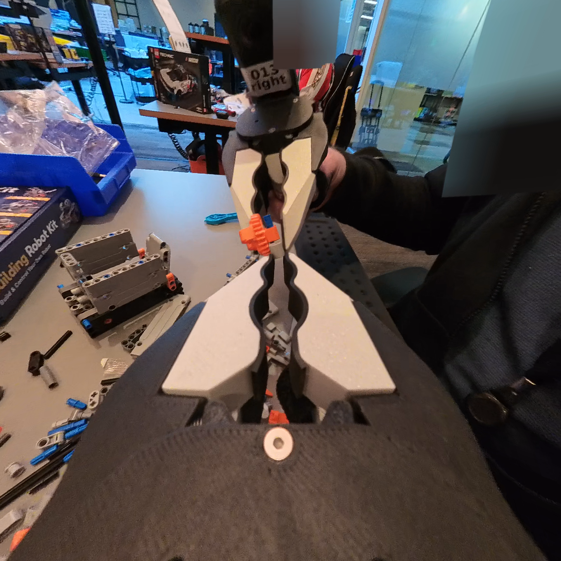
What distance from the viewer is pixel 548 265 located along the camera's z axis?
0.634ft

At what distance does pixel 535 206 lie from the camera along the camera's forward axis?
0.652 feet

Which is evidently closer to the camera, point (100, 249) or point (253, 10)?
point (253, 10)

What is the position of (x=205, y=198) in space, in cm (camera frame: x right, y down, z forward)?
(-16.4, -17.9, 51.6)

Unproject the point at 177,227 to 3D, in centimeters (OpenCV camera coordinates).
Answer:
(-18.5, -9.4, 42.1)

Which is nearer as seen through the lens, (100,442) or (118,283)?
(100,442)

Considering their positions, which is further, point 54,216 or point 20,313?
point 54,216

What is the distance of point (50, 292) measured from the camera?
287mm

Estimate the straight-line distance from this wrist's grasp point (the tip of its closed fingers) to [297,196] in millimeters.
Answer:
53

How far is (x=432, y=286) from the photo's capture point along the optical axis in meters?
0.30

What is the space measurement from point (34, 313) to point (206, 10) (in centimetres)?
601.6

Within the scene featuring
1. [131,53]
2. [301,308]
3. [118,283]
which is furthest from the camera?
[131,53]

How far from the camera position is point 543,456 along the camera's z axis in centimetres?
19.0

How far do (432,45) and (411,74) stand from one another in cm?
30.7

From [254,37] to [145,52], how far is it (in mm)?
6022

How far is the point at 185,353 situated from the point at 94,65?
5.349ft

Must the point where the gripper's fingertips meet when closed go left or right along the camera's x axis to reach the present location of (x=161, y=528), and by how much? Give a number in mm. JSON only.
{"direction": "left", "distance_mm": 20}

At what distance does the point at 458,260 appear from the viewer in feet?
0.86

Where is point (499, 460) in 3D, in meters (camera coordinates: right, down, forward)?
(0.188, 0.154, 0.201)

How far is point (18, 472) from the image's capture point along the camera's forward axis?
16.8 centimetres

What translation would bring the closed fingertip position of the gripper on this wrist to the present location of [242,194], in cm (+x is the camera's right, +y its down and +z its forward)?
(-3.1, -5.3, 3.5)

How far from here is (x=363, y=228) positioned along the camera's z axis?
0.36 m

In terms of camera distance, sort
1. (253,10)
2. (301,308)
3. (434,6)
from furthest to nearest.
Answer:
(434,6) > (253,10) > (301,308)

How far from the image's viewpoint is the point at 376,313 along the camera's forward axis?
0.30m

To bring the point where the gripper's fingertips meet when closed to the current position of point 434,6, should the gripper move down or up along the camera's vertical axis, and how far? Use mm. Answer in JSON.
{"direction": "up", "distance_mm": 2732}

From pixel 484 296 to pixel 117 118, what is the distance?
1662mm

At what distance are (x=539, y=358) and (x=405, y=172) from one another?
3.83 metres
